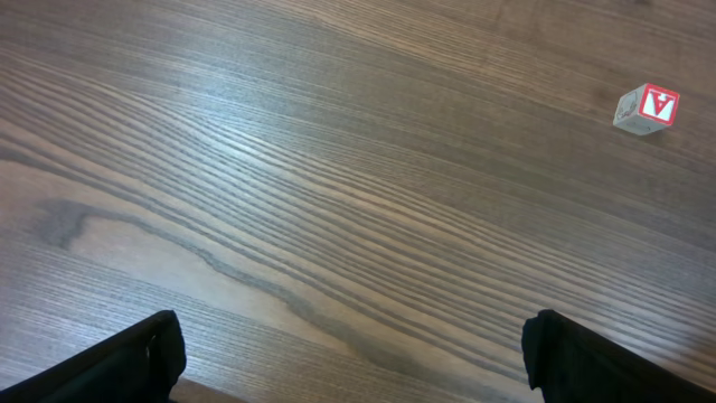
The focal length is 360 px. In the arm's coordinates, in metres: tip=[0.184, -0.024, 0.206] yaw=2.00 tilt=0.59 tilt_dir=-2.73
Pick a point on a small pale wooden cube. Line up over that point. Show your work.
Small pale wooden cube: at (644, 115)
Going straight down, the gripper lands at: (354, 275)
Error right in the picture ≈ 0.241 m
Error up in the picture ≈ 0.135 m
Picture right, in the arm's axes = (cos(yaw), sin(yaw)) = (cos(2.00), sin(2.00)) = (-0.416, 0.909)
Picture up, in the arm's axes = (-sin(yaw), cos(yaw)) = (-0.909, -0.416)
Move = error right × picture right + error up × picture up = 0.241 × (-0.416, 0.909) + 0.135 × (-0.909, -0.416) = (-0.223, 0.163) m
New position = tip + move = (0.184, -0.024) + (-0.223, 0.163) = (-0.039, 0.139) m
Distance to move = √((-0.223)² + 0.163²) = 0.276 m
Lined up to begin with (within 0.02 m)? 0.276 ≥ 0.02, so no
